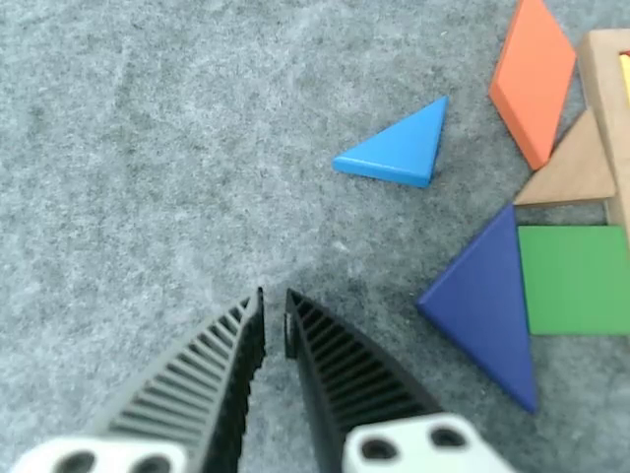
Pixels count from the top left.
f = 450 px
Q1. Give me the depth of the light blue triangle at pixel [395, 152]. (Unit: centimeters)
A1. 14.6

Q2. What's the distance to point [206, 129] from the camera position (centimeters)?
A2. 15.7

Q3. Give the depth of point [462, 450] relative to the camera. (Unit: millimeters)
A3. 71

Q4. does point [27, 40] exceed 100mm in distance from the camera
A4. Yes

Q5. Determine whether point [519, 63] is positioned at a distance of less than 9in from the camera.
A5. Yes

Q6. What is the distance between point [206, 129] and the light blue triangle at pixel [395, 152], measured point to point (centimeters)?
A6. 6.6

